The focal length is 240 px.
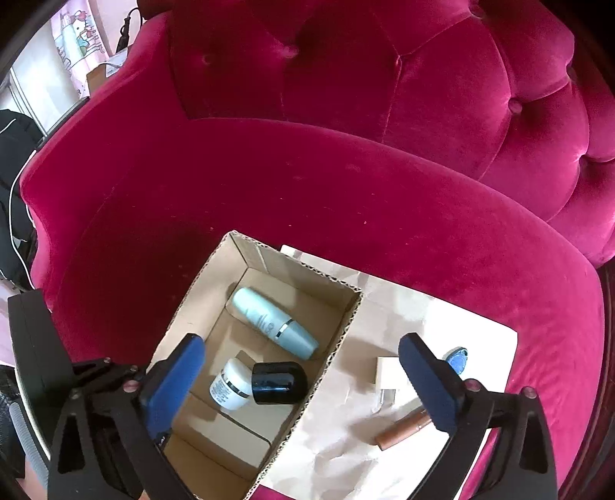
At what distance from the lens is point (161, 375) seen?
7.0 centimetres

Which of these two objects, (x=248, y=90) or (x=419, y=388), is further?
(x=248, y=90)

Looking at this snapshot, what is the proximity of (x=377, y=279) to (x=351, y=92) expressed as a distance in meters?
0.277

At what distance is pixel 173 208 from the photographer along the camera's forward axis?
11.38 inches

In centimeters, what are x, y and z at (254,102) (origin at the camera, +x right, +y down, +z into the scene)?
(-9.2, -29.6, 35.0)

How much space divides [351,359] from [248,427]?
11.7 centimetres

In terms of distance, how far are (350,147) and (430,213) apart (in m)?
0.148

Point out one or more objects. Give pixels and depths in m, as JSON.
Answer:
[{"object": "bottle", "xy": [275, 323], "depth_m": 0.190}, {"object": "black jar", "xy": [278, 383], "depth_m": 0.162}, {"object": "blue key tag", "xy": [455, 360], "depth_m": 0.185}, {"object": "brown tube", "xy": [401, 429], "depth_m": 0.162}, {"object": "small white box", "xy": [388, 375], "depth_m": 0.175}, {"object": "white jar", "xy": [230, 385], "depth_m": 0.164}]

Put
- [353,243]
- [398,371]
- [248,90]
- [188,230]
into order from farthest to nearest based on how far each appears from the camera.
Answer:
1. [248,90]
2. [188,230]
3. [353,243]
4. [398,371]

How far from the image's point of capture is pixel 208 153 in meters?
0.333

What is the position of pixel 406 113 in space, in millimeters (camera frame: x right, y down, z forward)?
(147, -220, 269)

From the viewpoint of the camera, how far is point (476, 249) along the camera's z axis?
0.232 metres

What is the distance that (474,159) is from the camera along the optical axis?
269 millimetres

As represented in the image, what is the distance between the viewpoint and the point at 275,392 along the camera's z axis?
16.0 cm

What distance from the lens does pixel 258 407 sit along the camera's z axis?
0.604 ft

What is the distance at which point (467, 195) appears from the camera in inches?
10.44

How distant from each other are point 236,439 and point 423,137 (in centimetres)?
44.7

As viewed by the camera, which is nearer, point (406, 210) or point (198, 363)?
point (198, 363)
